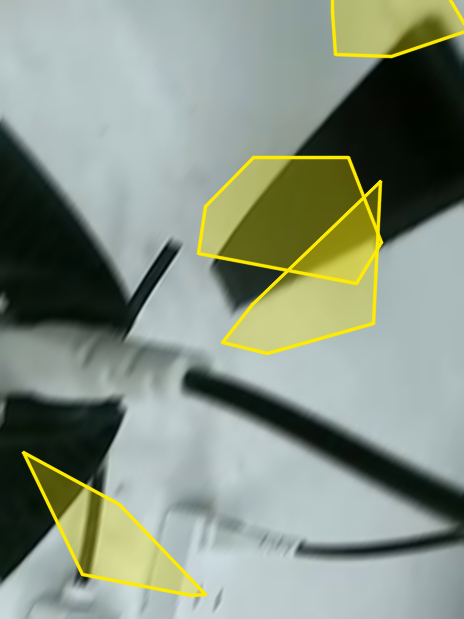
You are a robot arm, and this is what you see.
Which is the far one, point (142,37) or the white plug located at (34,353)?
point (142,37)
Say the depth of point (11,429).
4.5 in
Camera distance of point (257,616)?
13.9 in
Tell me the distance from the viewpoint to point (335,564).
15.8 in
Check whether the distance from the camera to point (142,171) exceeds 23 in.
no
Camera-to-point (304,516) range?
15.1 in
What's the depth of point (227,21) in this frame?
14.1 in
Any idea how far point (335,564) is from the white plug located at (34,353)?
12.5 in
